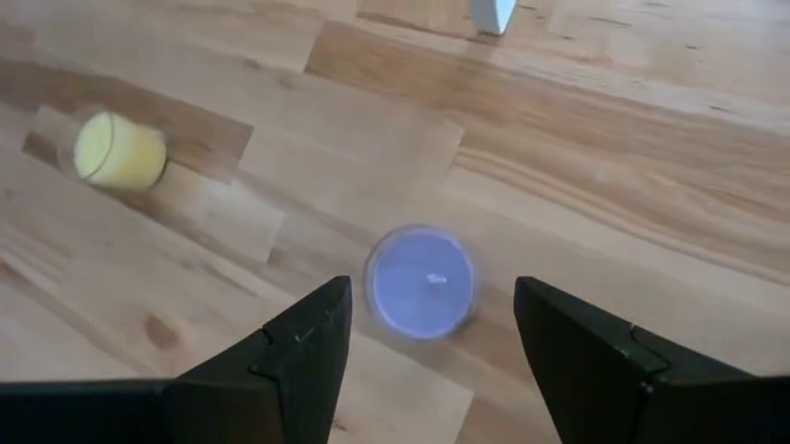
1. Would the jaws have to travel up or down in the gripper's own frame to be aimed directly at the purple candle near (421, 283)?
The gripper should go down.
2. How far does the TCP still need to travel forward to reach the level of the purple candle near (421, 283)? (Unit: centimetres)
Around 6.5 cm forward.
